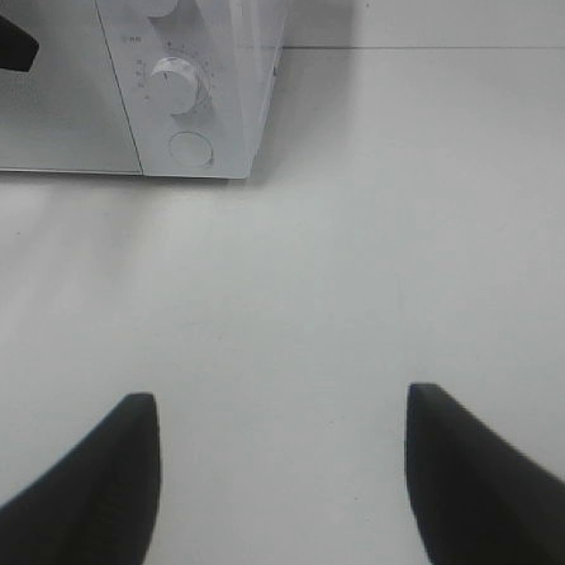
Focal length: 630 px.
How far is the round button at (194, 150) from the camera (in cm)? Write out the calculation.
Actual span: about 3.3 cm
Opposite edges: (170, 150), (212, 150)
Span in the image = 212 - 170 = 42 px
Distance = focal length * actual span / span in the image = 630 * 3.3 / 42 = 49.5 cm
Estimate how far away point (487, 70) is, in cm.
63.9
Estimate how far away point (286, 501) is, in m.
0.354
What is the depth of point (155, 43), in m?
0.433
